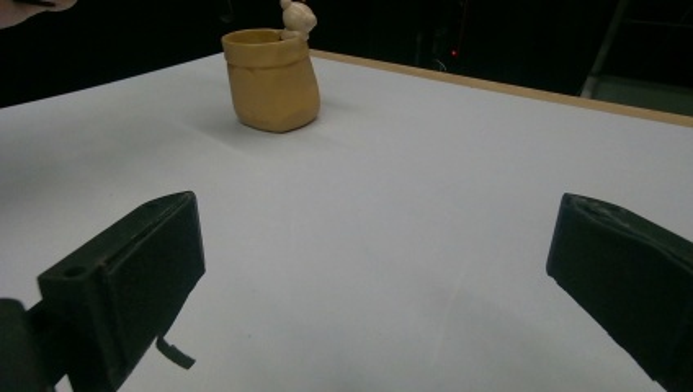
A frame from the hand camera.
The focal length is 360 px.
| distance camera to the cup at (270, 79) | 11.9 in |
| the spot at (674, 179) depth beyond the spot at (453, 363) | 4.0 in |
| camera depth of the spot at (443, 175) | 10.3 in |
